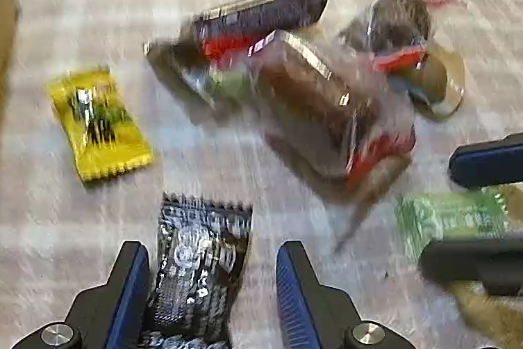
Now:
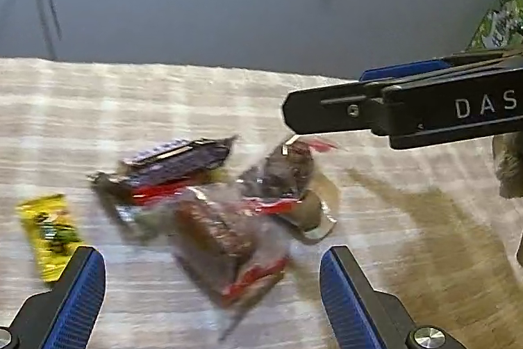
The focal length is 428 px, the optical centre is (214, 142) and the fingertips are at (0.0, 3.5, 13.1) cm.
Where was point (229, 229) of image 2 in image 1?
[341, 83]
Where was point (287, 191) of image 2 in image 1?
[406, 43]
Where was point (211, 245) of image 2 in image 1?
[318, 107]
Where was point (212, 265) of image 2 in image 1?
[319, 141]
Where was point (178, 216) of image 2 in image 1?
[267, 78]
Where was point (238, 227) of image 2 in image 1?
[353, 81]
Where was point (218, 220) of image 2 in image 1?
[325, 73]
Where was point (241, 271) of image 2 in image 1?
[364, 140]
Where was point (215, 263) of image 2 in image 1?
[323, 136]
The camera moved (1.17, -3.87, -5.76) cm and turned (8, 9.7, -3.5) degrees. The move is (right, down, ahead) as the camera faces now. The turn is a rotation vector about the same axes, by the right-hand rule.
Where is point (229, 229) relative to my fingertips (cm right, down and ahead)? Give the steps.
Match in image 1: (341, 83)
Lens distortion: small
Without the rotation = (341, 83) rotated by (-8, -9.7, 3.5) degrees = (266, 150)
Shift in y = 150 − 229 = -79 px
Pixels from centre = 150 − 142 = 8 px
Depth = (focal length × move down − pixels from centre × move ahead) / shift = (428 × (-3.87) − 8 × (-5.76)) / (-79) = (-1656.36 − (-46.08)) / (-79) = -1610.28 / (-79) = 20.4 cm
Right of the camera = (x − centre x) × depth / focal length = (229 − 214) × 20.4 / 428 = 0.7 cm
Down from the camera = (y − centre y) × depth / focal length = (229 − 142) × 20.4 / 428 = 4.1 cm
From the fingertips = (right, down, depth) − fingertips = (0.7, 4.1, 20.4) − (0.0, 3.5, 13.1) = (0.7, 0.6, 7.3) cm
Between the fingers? no
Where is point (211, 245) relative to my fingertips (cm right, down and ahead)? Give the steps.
Match in image 1: (318, 107)
Lens distortion: small
Without the rotation = (318, 107) rotated by (-8, -9.7, 3.5) degrees = (244, 171)
Shift in y = 171 − 245 = -74 px
Pixels from centre = 171 − 142 = 29 px
Depth = (focal length × move down − pixels from centre × move ahead) / shift = (428 × (-3.87) − 29 × (-5.76)) / (-74) = (-1656.36 − (-167.04)) / (-74) = -1489.32 / (-74) = 20.1 cm
Right of the camera = (x − centre x) × depth / focal length = (211 − 214) × 20.1 / 428 = -0.1 cm
Down from the camera = (y − centre y) × depth / focal length = (245 − 142) × 20.1 / 428 = 4.8 cm
From the fingertips = (right, down, depth) − fingertips = (-0.1, 4.8, 20.1) − (0.0, 3.5, 13.1) = (-0.1, 1.3, 7.0) cm
Between the fingers? no
